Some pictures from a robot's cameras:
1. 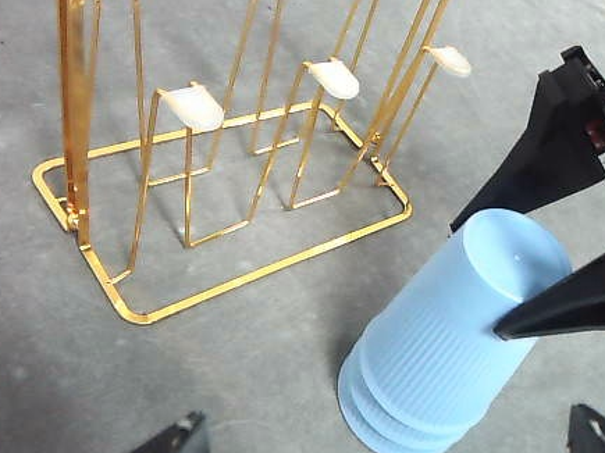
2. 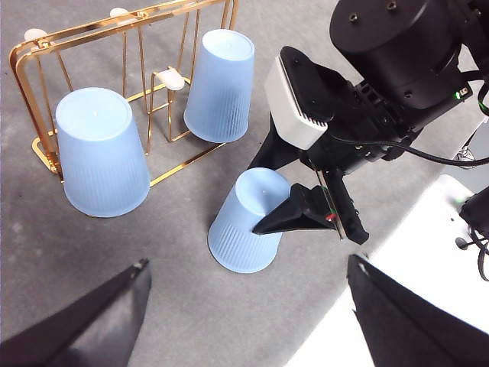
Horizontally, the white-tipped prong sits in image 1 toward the right.
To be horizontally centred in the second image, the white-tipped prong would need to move right.
